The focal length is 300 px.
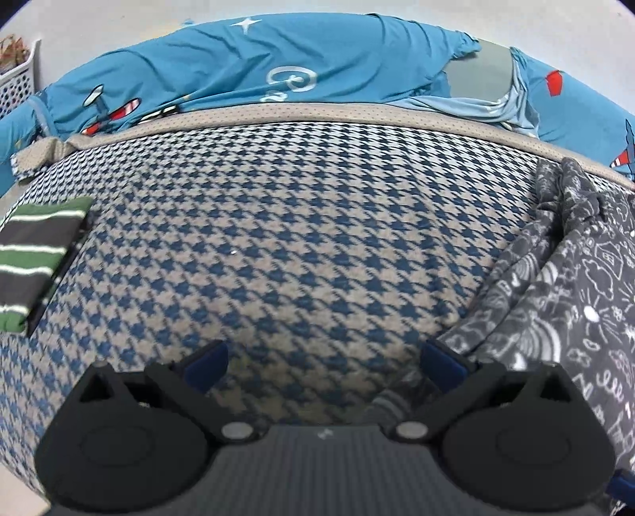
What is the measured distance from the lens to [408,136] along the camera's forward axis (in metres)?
0.361

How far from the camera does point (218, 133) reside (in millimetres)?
373

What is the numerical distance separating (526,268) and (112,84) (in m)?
0.681

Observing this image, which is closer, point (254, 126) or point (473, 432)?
point (473, 432)

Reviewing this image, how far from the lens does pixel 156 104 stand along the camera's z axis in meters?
0.388

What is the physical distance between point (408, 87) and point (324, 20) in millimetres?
173

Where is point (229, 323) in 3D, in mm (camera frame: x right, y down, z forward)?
(-65, 34, 194)

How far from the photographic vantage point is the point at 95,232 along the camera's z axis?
0.793 feet

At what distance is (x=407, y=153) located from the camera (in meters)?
0.331

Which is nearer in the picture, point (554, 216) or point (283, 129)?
point (554, 216)

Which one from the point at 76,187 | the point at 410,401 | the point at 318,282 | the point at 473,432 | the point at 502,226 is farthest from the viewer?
the point at 76,187

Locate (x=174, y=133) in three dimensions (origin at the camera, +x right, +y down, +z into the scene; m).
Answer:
(-0.240, -0.225, 0.392)

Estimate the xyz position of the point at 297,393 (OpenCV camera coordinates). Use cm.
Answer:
(-1.6, 7.1, 16.4)

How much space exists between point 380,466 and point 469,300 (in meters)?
0.189

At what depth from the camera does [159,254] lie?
0.770 ft

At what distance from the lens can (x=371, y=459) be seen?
0.052 metres

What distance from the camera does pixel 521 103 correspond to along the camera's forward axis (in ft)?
1.144

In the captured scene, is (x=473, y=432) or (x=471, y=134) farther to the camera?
(x=471, y=134)

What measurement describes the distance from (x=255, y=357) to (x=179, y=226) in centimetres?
15.7

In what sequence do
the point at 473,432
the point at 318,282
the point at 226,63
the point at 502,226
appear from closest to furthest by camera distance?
the point at 473,432
the point at 318,282
the point at 502,226
the point at 226,63

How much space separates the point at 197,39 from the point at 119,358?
18.73 inches

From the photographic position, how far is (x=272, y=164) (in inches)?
12.36

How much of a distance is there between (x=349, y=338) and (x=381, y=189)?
166mm
